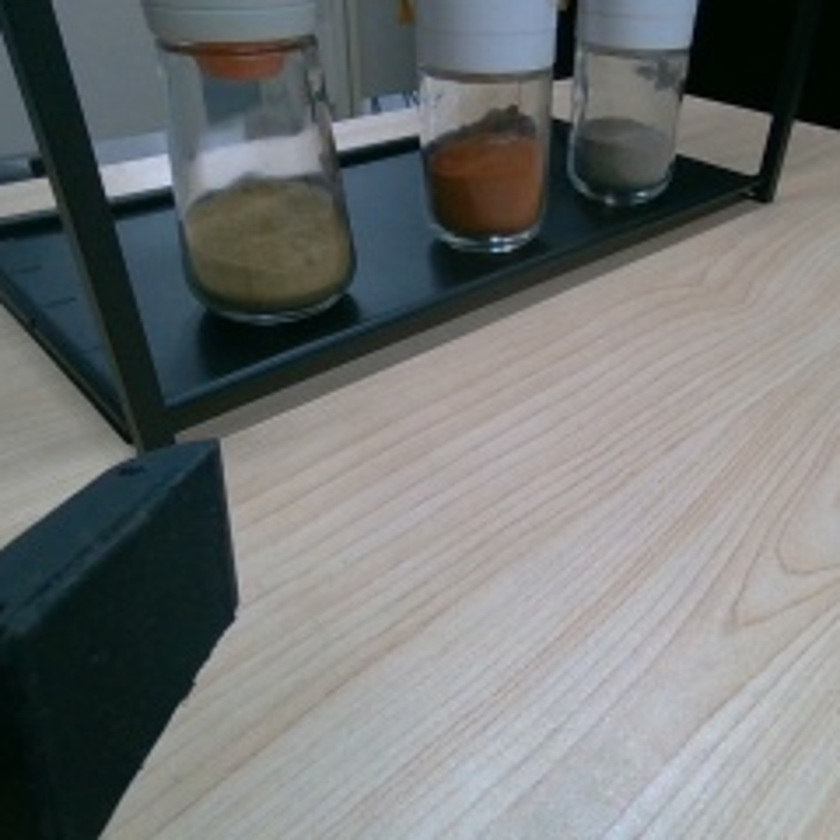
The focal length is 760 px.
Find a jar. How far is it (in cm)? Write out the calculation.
Location: (253, 162)
Edge pixels: (173, 168), (329, 143)
Size in pixels = sqrt((329 - 173)^2 + (168 - 143)^2) = 158 px
Physical size: about 5.9 cm
Distance = focal length * physical size / size in pixels = 760 * 5.9 / 158 = 28.4 cm
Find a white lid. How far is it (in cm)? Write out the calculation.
Location: (481, 36)
Edge pixels: (418, 36), (554, 36)
Size in pixels = 554 - 418 = 136 px
Physical size: about 6.2 cm
Distance = focal length * physical size / size in pixels = 760 * 6.2 / 136 = 34.6 cm
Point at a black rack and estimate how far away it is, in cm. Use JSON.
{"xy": [134, 323], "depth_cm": 23.4}
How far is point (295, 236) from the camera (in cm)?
30.0
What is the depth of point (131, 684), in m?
0.072
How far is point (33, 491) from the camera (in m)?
0.246
